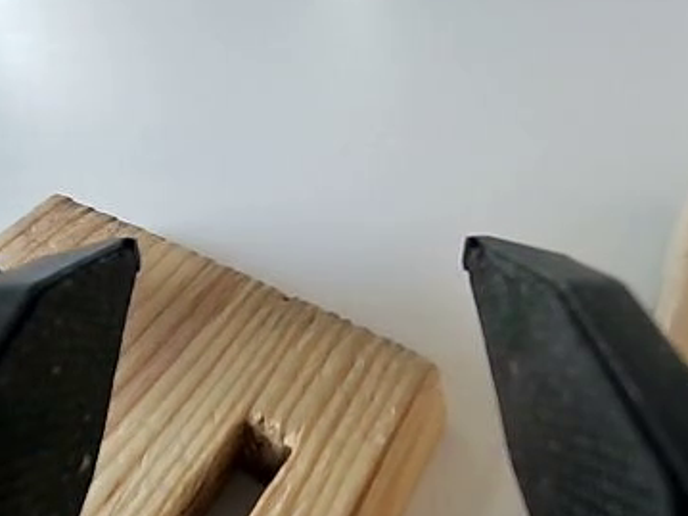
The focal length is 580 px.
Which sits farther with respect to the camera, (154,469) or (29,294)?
(154,469)

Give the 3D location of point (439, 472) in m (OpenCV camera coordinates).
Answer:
(0.022, 0.049, 0.137)

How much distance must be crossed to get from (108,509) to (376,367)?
0.059 meters

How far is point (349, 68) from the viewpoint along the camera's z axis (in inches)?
10.52

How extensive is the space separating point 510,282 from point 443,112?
164 mm

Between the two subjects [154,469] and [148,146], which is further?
[148,146]

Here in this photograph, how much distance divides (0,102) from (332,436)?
251 mm

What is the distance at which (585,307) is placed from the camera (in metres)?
0.070

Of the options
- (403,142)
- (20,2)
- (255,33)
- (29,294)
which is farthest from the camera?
(20,2)

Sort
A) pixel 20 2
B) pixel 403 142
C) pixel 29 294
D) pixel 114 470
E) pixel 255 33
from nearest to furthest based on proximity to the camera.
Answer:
pixel 29 294 < pixel 114 470 < pixel 403 142 < pixel 255 33 < pixel 20 2

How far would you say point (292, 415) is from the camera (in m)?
0.122

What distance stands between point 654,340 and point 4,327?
7.3 cm

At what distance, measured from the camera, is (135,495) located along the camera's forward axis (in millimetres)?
113

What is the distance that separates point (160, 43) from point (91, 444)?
26.7 centimetres

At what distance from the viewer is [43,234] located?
16.4cm

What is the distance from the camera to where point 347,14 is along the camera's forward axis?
0.305 metres

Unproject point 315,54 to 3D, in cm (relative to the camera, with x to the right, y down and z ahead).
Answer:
(-1.4, -10.0, 27.9)

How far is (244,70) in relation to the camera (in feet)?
0.901

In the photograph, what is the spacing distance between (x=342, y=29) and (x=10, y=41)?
0.191 metres

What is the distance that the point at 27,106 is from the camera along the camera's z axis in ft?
0.876

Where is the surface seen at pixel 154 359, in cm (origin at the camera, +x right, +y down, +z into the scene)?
(-4.4, 2.3, 13.4)

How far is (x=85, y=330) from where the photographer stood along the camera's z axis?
0.082 metres

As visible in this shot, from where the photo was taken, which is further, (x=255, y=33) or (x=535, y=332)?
(x=255, y=33)
